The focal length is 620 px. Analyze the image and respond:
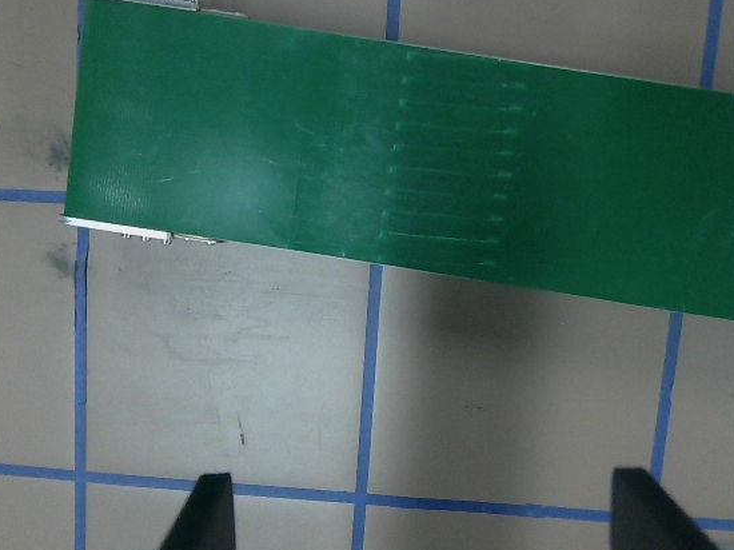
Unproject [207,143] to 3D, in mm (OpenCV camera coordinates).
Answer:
(-110, -91, 425)

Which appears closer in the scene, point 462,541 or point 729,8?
point 729,8

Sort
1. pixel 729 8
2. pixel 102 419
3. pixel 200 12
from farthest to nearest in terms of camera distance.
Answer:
pixel 102 419, pixel 729 8, pixel 200 12

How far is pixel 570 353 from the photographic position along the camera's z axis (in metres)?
0.504

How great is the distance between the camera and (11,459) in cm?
53.4

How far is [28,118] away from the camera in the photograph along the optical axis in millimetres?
493

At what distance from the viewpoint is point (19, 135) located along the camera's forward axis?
1.626 ft

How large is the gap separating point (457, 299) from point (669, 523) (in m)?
0.383

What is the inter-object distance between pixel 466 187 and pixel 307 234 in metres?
0.115

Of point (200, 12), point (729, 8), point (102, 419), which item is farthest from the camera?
point (102, 419)

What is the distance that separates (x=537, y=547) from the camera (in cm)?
52.8

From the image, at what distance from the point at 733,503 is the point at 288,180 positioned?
450 mm

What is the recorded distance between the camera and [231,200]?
1.412ft

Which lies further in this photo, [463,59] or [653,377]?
[653,377]

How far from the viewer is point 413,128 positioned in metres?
0.421

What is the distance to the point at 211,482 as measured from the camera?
14.2 cm

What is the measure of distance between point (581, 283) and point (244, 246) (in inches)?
10.23

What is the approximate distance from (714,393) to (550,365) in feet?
0.444

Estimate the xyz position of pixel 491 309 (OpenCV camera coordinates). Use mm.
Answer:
(101, 27, 501)

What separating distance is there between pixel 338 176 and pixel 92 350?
263 millimetres

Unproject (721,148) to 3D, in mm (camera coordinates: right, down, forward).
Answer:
(238, -85, 413)

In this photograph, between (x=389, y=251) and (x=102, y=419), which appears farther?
(x=102, y=419)

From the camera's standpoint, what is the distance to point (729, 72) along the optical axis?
0.468 meters
